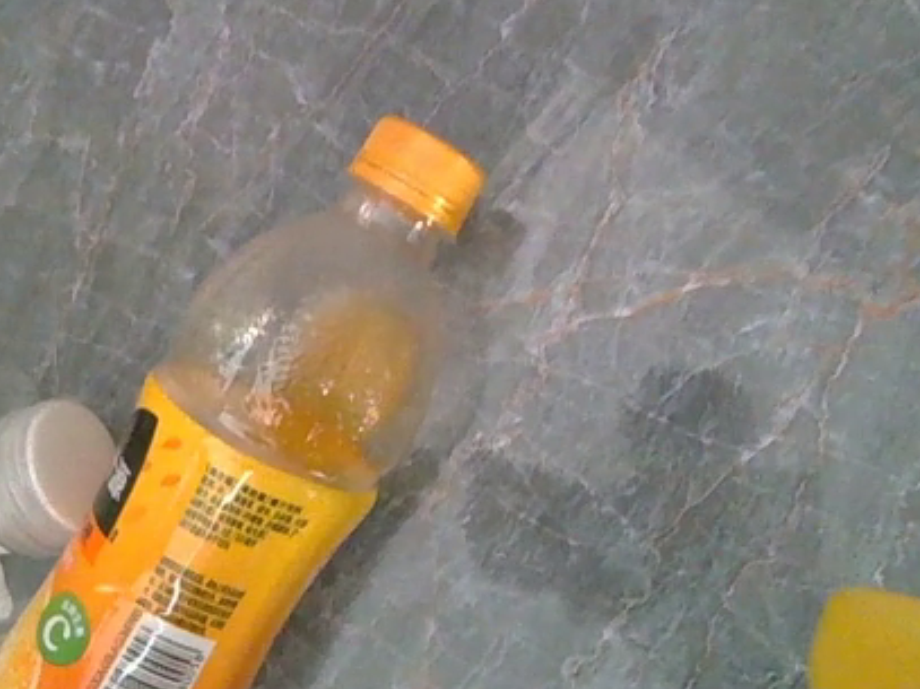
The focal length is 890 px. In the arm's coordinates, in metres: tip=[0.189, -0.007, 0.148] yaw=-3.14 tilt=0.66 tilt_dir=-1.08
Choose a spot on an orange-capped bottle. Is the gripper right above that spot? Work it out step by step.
Orange-capped bottle: pixel (238, 552)
Where the gripper would land: (565, 496)
Offset right in the picture ≈ -0.063 m
Offset up in the picture ≈ -0.009 m
Picture right, in the arm's axes = (cos(yaw), sin(yaw)) = (cos(-3.14), sin(-3.14)) = (-1.000, -0.002)
Picture up, in the arm's axes = (-sin(yaw), cos(yaw)) = (0.002, -1.000)
Move = offset right × picture right + offset up × picture up = -0.063 × (-1.000, -0.002) + (-0.009) × (0.002, -1.000) = (0.063, 0.009) m
New position = tip + move = (0.189, -0.007) + (0.063, 0.009) = (0.252, 0.002) m
Distance to move = √(0.063² + 0.009²) = 0.064 m
Lined up (within 0.02 m)? 0.064 ≥ 0.02, so no
